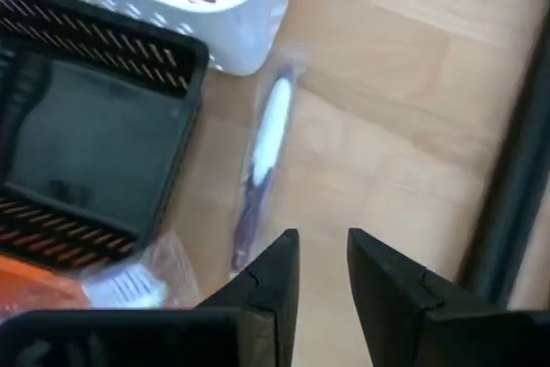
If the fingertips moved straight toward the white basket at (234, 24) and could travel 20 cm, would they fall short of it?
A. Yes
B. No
B
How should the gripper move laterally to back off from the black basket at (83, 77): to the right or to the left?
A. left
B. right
B
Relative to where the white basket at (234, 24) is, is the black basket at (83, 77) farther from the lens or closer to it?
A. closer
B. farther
B
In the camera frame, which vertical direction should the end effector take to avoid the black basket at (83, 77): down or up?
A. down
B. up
A
